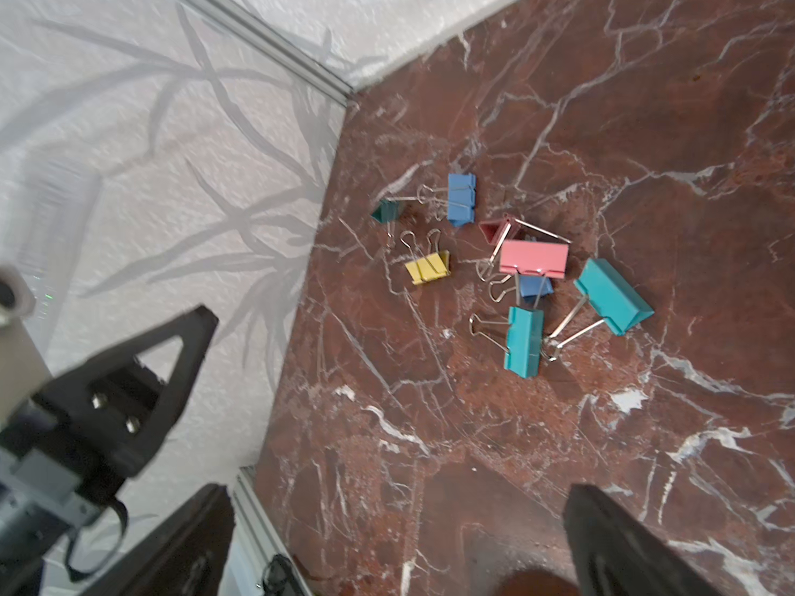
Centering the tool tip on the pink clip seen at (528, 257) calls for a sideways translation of 4.2 inches to the right.
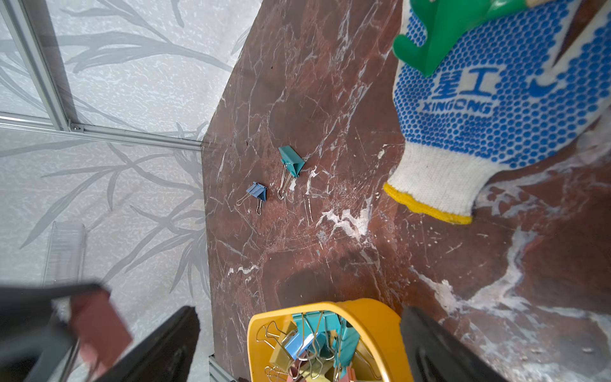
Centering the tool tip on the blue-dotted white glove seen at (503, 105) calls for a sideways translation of 5.3 inches to the right.
